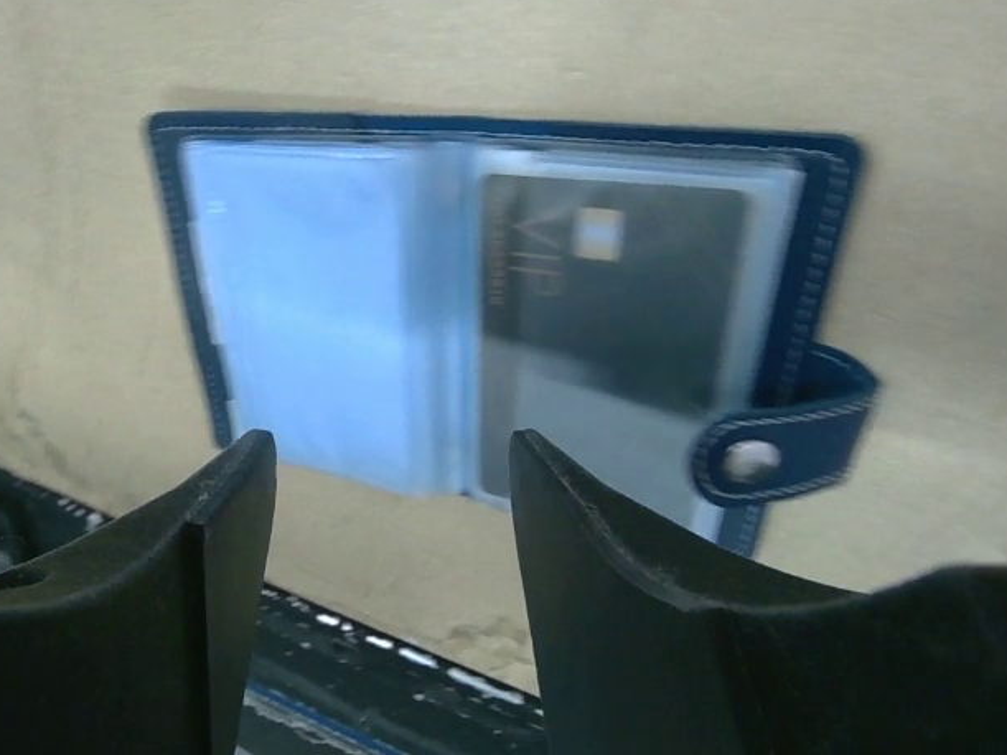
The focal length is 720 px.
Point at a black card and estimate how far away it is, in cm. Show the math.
Location: (610, 253)
Edges: (483, 333), (724, 336)
Apparent size = sqrt((724 - 483)^2 + (336 - 333)^2) = 241 px
Physical size ≈ 5.2 cm
Distance from the camera = focal length * physical size / apparent size = 720 * 5.2 / 241 = 15.5 cm
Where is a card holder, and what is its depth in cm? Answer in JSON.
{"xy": [470, 277], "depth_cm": 16.5}
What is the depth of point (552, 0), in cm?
13.9
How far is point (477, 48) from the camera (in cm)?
14.9
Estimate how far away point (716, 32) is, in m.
0.13
